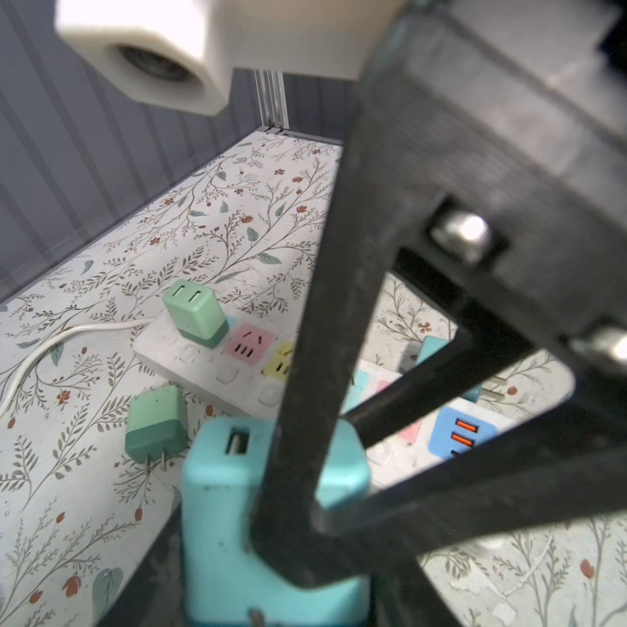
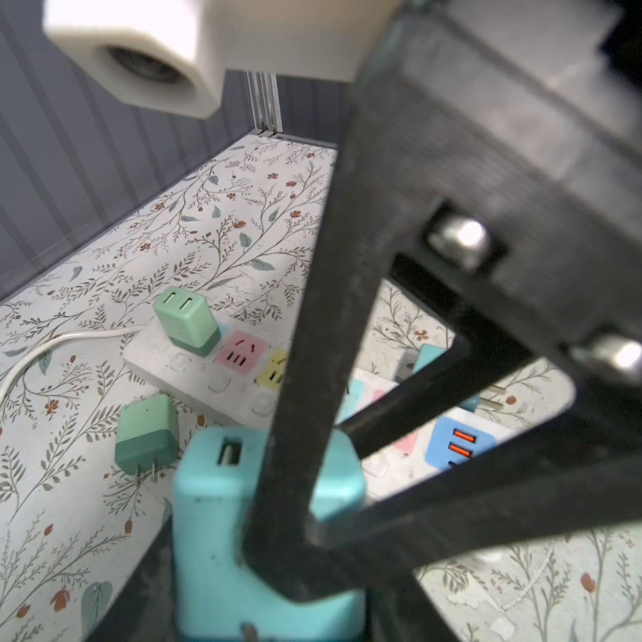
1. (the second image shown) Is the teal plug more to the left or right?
left
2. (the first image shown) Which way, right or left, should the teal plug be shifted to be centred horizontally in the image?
right
